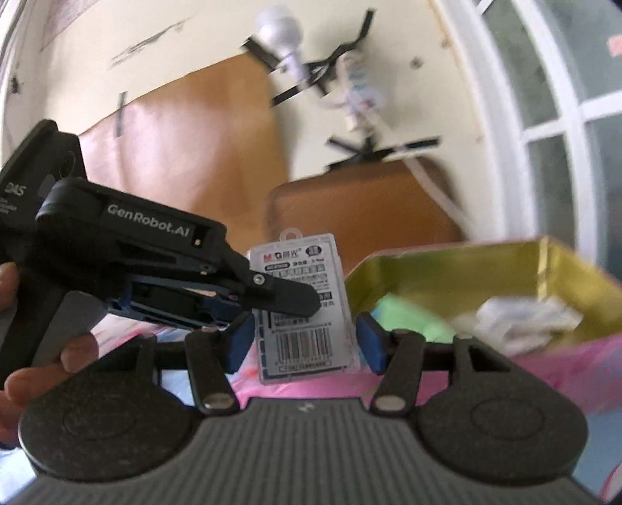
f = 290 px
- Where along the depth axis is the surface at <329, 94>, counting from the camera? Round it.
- Estimated at 50 centimetres.
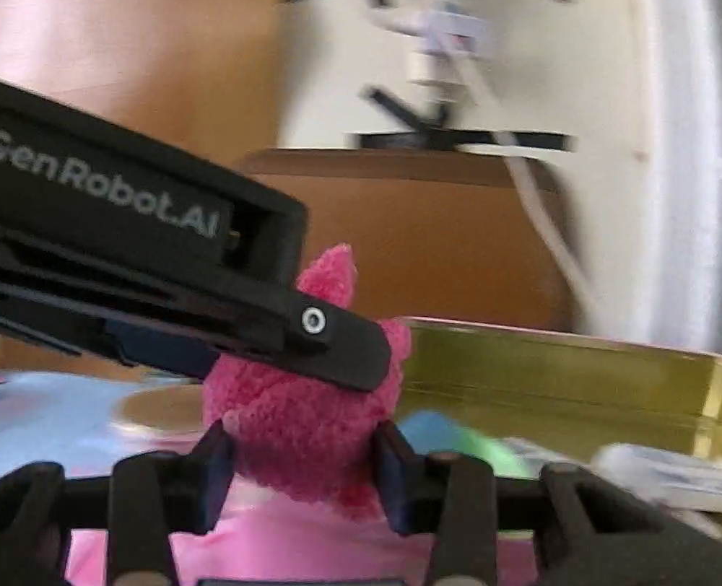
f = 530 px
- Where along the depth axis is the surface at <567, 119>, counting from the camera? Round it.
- Estimated at 52 centimetres.
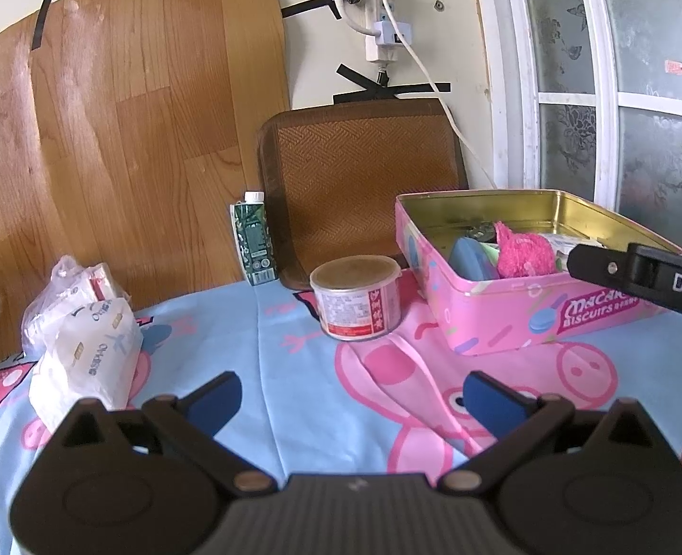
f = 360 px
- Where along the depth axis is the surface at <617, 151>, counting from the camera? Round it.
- Estimated at 38 centimetres.
